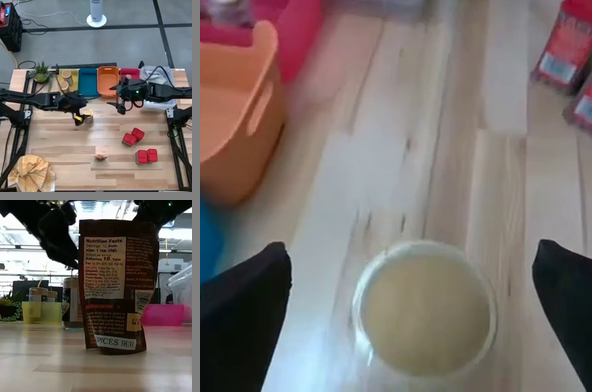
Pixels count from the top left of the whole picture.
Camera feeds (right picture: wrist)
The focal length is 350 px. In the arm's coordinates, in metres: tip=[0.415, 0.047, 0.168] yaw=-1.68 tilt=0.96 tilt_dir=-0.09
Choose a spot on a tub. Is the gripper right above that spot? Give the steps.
Tub: pixel (425, 311)
Where the gripper would land: (408, 301)
Gap right in the picture ≈ 0.006 m
Gap up in the picture ≈ -0.003 m
Picture right, in the arm's axes = (cos(yaw), sin(yaw)) = (cos(-1.68), sin(-1.68)) = (-0.109, -0.994)
Picture up, in the arm's axes = (-sin(yaw), cos(yaw)) = (0.994, -0.109)
Move = gap right * picture right + gap up * picture up = 0.006 * (-0.109, -0.994) + (-0.003) * (0.994, -0.109) = (-0.004, -0.006) m
Goal = tip + move = (0.415, 0.047) + (-0.004, -0.006) = (0.411, 0.041) m
Distance to move = sqrt((-0.004)^2 + (-0.006)^2) = 0.007 m
Lined up (within 0.02 m)? 0.007 < 0.02, so yes
